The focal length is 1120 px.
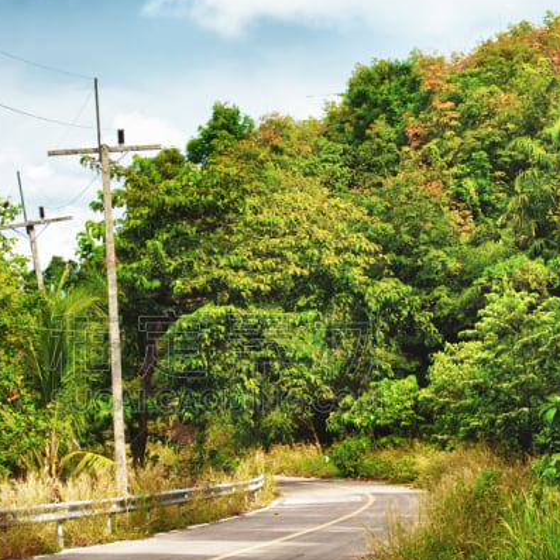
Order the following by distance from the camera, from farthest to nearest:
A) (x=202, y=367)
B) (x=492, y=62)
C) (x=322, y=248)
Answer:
(x=492, y=62), (x=322, y=248), (x=202, y=367)

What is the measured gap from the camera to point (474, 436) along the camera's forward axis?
22085mm

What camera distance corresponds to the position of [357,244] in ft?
183

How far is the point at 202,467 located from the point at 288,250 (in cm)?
1088

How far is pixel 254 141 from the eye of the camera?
70.0m

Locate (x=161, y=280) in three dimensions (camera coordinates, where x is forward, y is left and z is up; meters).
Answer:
(43.25, 4.59, 0.00)

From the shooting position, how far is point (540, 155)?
50068 mm

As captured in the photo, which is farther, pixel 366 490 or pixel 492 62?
pixel 492 62

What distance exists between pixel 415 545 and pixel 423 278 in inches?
1970

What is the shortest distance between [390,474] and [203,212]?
1695cm

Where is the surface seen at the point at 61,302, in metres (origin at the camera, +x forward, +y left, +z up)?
(32.76, 6.45, -0.66)

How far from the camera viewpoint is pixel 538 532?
28.8ft

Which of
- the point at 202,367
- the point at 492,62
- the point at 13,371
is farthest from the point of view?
the point at 492,62

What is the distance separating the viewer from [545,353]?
60.2 feet

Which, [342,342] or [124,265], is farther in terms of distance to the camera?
[342,342]

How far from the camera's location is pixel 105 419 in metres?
40.0

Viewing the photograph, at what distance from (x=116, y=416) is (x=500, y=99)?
138 ft

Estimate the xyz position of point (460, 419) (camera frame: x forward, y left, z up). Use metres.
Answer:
(20.73, -3.33, -2.58)

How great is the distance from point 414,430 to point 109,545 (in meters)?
38.3

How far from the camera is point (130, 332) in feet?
143

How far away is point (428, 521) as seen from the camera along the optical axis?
13333mm

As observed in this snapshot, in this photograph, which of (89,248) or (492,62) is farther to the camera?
(492,62)

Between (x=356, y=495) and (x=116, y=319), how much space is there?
611 inches
